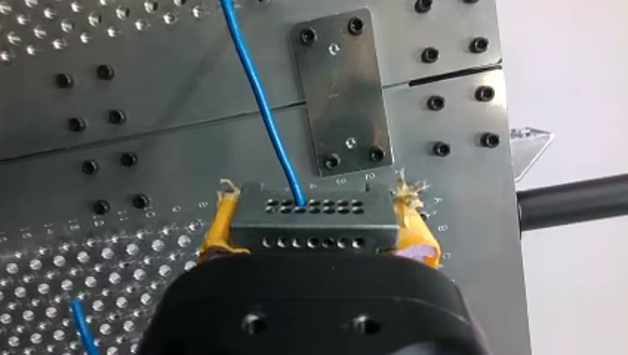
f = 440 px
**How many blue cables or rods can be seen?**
Two

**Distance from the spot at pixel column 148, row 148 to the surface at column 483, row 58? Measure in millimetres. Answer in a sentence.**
That's roughly 232 millimeters.

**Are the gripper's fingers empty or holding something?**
Holding something

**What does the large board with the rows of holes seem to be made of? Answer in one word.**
Metal

